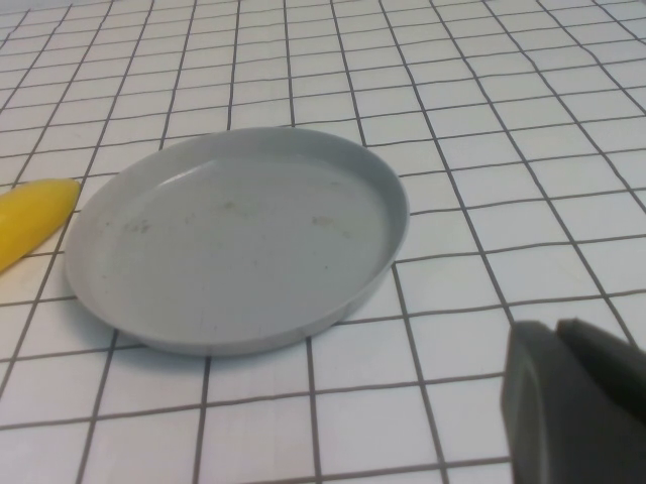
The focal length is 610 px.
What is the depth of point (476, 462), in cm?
24.7
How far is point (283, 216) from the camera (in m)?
0.37
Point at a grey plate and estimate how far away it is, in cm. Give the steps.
Location: (242, 237)
Edge pixels: (65, 273), (408, 212)
Size in the image = √((408 − 65)² + (273 − 212)²) = 348 px
True size ≈ 19.0 cm
Distance = focal length × true size ÷ size in the image = 610 × 19.0 ÷ 348 = 33.3 cm
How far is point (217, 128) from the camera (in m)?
0.46
